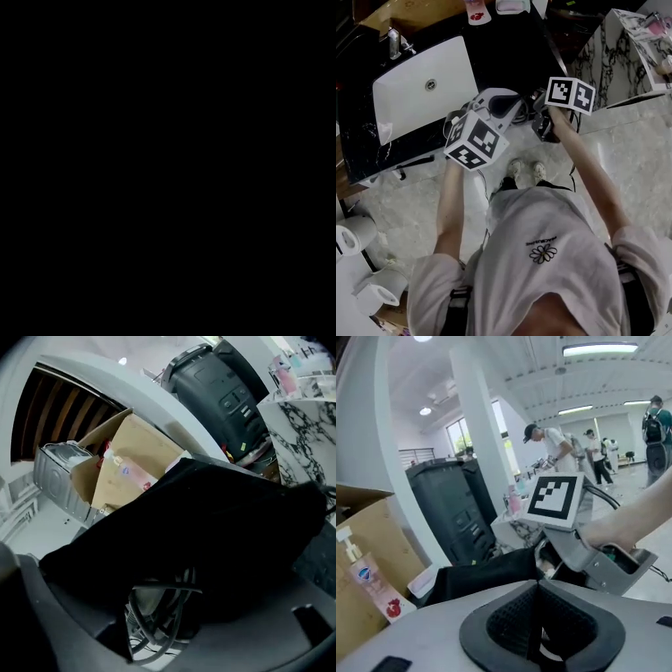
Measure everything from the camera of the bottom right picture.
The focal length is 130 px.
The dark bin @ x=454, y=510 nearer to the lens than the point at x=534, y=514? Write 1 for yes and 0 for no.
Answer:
0
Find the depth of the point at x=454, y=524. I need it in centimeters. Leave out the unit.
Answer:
99.2
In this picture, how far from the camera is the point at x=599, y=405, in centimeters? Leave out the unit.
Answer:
345.1
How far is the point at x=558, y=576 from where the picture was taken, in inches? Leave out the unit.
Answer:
5.2
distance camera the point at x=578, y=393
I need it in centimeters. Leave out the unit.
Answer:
302.7
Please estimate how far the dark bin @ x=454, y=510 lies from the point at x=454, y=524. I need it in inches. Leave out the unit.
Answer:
4.3
